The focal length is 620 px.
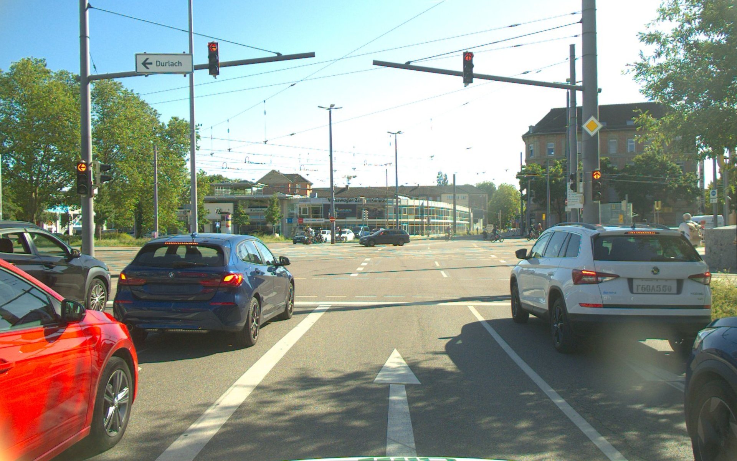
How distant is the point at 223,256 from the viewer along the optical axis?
25.6ft

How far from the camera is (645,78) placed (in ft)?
33.4

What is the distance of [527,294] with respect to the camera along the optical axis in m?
10.3

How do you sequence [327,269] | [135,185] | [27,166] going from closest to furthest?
1. [327,269]
2. [27,166]
3. [135,185]

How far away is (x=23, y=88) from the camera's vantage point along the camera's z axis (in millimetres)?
68768

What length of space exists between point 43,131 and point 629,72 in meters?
67.6

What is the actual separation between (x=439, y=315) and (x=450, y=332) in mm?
1908

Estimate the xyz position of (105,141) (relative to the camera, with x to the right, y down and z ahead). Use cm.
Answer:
(-3147, -948, 7253)

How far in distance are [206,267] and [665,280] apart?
5560 mm

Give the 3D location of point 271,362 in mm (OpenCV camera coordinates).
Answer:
(-1227, 1544, 7418)

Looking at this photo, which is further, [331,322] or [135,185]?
[135,185]

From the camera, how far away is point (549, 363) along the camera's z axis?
24.4ft

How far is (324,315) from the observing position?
37.5 feet

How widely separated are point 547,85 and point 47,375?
53.2 ft

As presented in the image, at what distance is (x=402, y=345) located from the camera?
27.8 feet

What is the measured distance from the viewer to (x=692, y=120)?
9.63 meters

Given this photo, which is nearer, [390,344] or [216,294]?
[216,294]

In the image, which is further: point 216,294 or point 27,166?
point 27,166

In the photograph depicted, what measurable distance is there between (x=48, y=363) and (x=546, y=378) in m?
5.06

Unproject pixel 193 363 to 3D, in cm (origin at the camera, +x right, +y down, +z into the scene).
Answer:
(-210, 151, 720)

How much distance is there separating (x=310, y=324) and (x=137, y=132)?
71.2m

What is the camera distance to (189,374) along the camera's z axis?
6.74 metres

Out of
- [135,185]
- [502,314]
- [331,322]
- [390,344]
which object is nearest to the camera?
[390,344]
